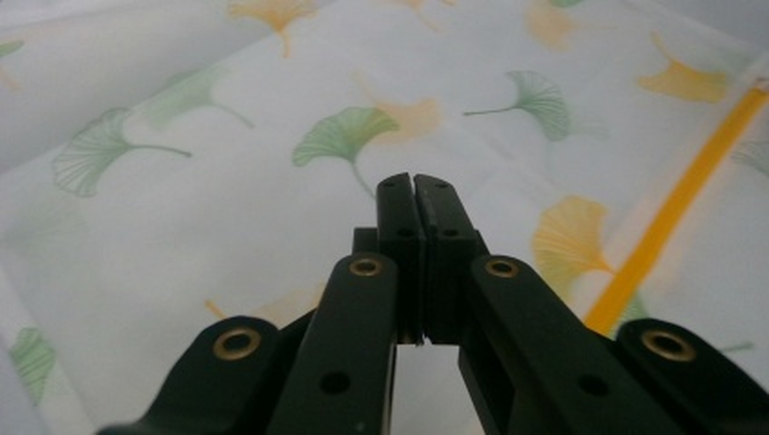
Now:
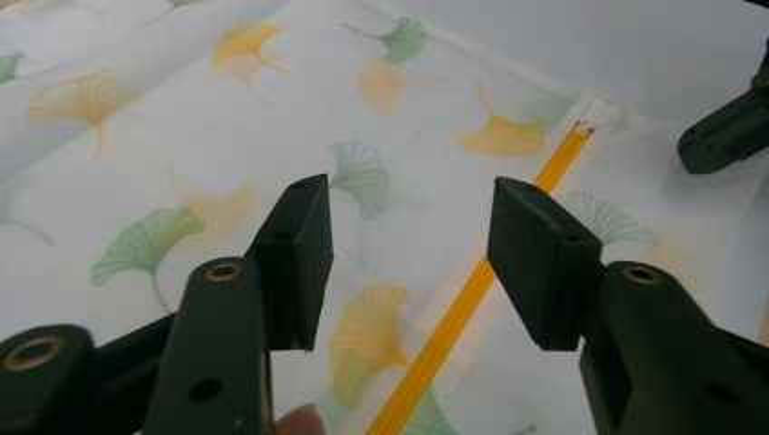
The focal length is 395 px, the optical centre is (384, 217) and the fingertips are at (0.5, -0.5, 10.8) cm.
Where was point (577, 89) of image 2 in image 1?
[754, 48]
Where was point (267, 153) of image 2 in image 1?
[445, 73]
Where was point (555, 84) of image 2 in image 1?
[732, 41]
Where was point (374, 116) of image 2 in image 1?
[547, 52]
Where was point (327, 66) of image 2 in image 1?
[493, 4]
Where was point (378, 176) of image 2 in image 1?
[557, 105]
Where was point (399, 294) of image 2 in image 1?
[597, 209]
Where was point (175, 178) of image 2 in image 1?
[362, 83]
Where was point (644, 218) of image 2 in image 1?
out of view
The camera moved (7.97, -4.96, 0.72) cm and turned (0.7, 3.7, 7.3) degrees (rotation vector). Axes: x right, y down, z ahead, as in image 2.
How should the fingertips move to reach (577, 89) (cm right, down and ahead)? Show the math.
In image 1: (754, 48)
Lens distortion: small
With the camera's turn undone = (754, 48) rotated by (-0.7, -3.7, -7.3) degrees = (685, 21)
Disparity in x = 685 - 577 = 108 px
Pixels from centre = 685 - 384 = 301 px
Depth = (focal length * move right - pixels from centre * move ahead) / disparity = (395 * 7.97 - 301 * 0.72) / 108 = (3148.15 - 216.72) / 108 = 2931.43 / 108 = 27.1 cm
Right of the camera = (x - centre x) * depth / focal length = (577 - 384) * 27.1 / 395 = 13.2 cm
Down from the camera = (y - centre y) * depth / focal length = (89 - 217) * 27.1 / 395 = -8.8 cm
Offset = (right, down, depth) - fingertips = (13.2, -8.8, 27.1) - (0.5, -0.5, 10.8) = (12.7, -8.3, 16.3) cm
Is that point where the fingertips would close? no
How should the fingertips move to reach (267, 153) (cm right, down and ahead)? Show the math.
In image 1: (445, 73)
Lens distortion: small
With the camera's turn undone = (445, 73) rotated by (-0.7, -3.7, -7.3) degrees = (401, 74)
Disparity in x = 401 - 267 = 134 px
Pixels from centre = 401 - 384 = 17 px
Depth = (focal length * move right - pixels from centre * move ahead) / disparity = (395 * 7.97 - 17 * 0.72) / 134 = (3148.15 - 12.24) / 134 = 3135.91 / 134 = 23.4 cm
Right of the camera = (x - centre x) * depth / focal length = (267 - 384) * 23.4 / 395 = -6.9 cm
Down from the camera = (y - centre y) * depth / focal length = (153 - 217) * 23.4 / 395 = -3.8 cm
Offset = (right, down, depth) - fingertips = (-6.9, -3.8, 23.4) - (0.5, -0.5, 10.8) = (-7.4, -3.3, 12.6) cm
Is that point where the fingertips would close? no
